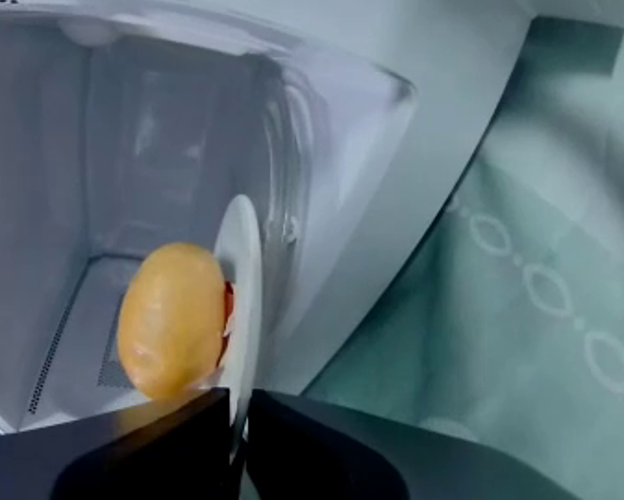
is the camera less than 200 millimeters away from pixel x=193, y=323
Yes.

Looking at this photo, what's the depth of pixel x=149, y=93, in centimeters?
Approx. 24.4 centimeters.

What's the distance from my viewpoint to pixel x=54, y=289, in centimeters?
Approx. 22.1 centimeters.

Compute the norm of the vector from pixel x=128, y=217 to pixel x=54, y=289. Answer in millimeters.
Approx. 135 millimeters.

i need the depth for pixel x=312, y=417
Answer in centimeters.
Approx. 8.0 centimeters.

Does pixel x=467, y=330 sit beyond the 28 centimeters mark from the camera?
No.

